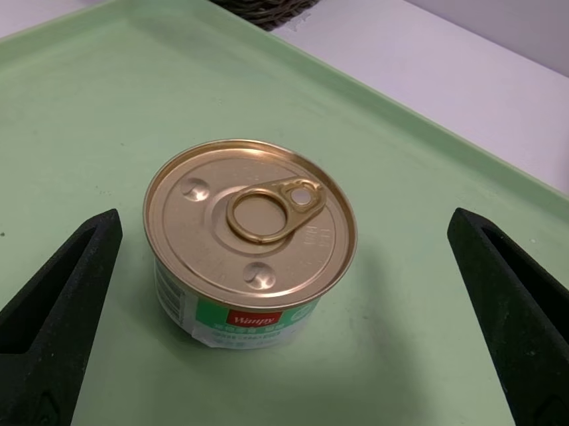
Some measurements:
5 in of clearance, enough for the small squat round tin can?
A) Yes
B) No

A) Yes

